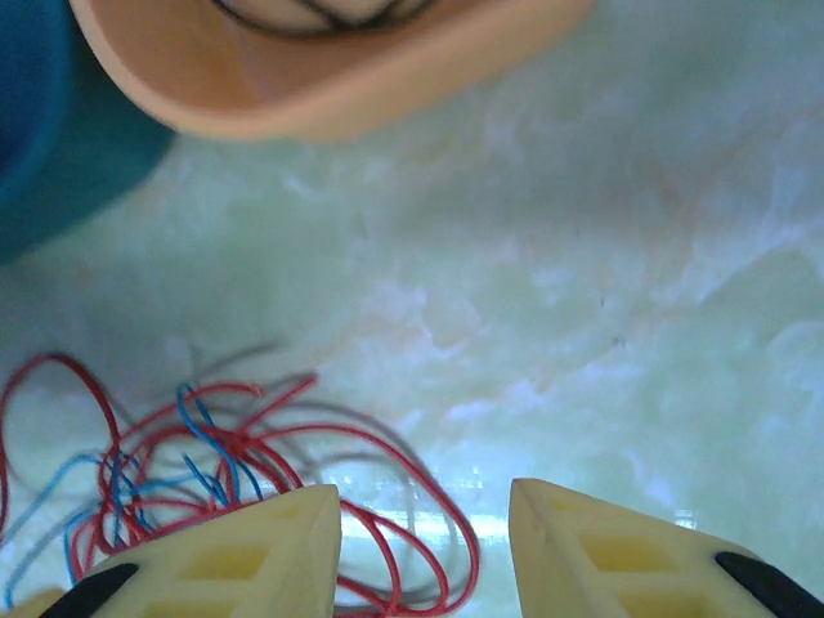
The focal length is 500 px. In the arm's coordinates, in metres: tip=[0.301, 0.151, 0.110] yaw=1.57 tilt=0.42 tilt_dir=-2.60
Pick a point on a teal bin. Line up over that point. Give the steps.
Teal bin: at (79, 144)
Spot straight below the gripper: (483, 386)
Error right in the image ≈ -0.115 m
Error up in the image ≈ 0.086 m
Image right, in the arm's axes = (cos(yaw), sin(yaw)) = (cos(1.57), sin(1.57)) = (0.001, 1.000)
Image up, in the arm's axes = (-sin(yaw), cos(yaw)) = (-1.000, 0.001)
Move = error right × image right + error up × image up = -0.115 × (0.001, 1.000) + 0.086 × (-1.000, 0.001) = (-0.086, -0.115) m
New position = tip + move = (0.301, 0.151) + (-0.086, -0.115) = (0.215, 0.036) m
Distance to move = √((-0.086)² + (-0.115)²) = 0.144 m
Lined up already (within 0.02 m)? 0.144 ≥ 0.02, so no
